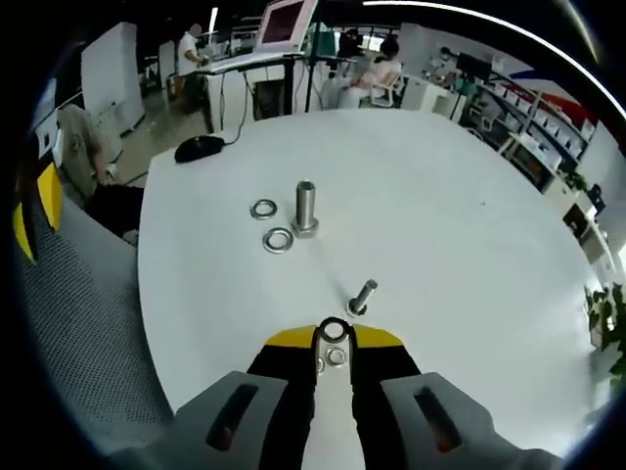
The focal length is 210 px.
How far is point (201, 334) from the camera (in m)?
0.157
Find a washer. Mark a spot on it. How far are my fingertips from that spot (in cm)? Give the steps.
Where the fingertips would meet: at (344, 318), depth ~ 12.8 cm
Washer: at (275, 249), depth ~ 22.7 cm
Ahead = object depth - fingertip depth = 22.7 - 12.8 = 9.9 cm
Right of the fingertips ~ -6.9 cm
Down from the fingertips ~ -3.8 cm
Straight-line distance = sqrt(ahead**2 + right**2 + down**2) = sqrt(9.9**2 + (-6.9)**2 + (-3.8)**2) = 12.7 cm
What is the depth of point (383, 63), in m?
1.515
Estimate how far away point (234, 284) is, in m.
0.196
